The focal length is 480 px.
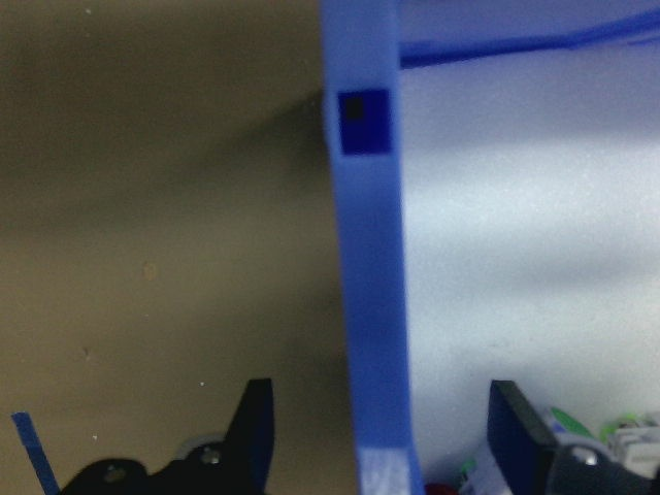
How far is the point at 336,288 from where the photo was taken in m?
0.229

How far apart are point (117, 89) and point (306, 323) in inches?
5.35

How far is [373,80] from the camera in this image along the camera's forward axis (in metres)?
0.076

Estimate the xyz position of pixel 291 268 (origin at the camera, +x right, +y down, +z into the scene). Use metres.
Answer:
(-0.020, 0.010, 0.227)

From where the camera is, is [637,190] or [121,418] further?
[121,418]

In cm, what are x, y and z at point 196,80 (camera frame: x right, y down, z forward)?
(-5.9, -7.2, 20.5)

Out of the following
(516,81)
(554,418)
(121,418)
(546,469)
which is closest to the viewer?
(546,469)

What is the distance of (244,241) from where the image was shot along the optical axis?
22.4 centimetres

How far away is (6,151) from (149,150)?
0.065m

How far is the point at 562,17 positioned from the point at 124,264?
21.7 cm

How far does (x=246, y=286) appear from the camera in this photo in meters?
0.230

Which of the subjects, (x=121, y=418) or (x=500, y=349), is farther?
(x=121, y=418)

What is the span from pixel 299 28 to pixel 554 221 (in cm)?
13.4

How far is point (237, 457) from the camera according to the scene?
0.355 feet

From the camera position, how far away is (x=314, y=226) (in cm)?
22.1

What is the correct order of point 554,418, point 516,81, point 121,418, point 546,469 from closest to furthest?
point 546,469 < point 516,81 < point 554,418 < point 121,418

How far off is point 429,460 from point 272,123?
0.579 feet

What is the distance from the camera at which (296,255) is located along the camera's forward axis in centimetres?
22.6

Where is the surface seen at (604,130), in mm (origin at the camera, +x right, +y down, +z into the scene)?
(109, -47, 192)

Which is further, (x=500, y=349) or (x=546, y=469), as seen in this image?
(x=500, y=349)

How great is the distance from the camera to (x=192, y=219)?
222 mm

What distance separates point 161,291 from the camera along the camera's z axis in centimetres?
23.2

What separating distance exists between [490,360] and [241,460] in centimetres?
14.4
